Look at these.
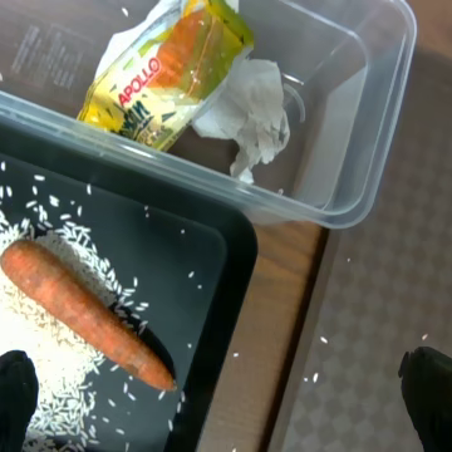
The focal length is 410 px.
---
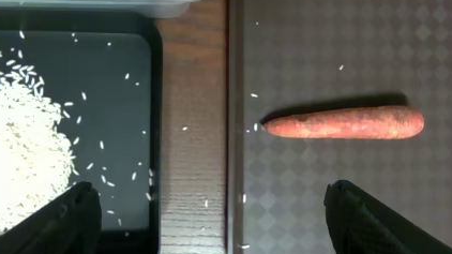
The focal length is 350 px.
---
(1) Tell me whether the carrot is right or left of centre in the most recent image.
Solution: Right.
